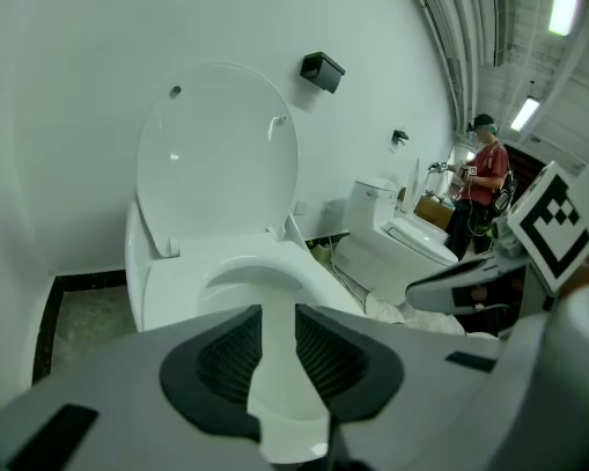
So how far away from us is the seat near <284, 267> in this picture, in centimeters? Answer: About 38.8 cm.
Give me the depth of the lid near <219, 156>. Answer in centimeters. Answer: About 31.6 cm.
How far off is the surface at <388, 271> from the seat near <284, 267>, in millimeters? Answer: About 833 mm.
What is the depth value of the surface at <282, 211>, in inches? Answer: About 18.1 in.
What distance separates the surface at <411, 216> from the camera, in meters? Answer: About 1.547 m.
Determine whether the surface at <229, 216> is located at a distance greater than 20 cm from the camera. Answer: Yes.
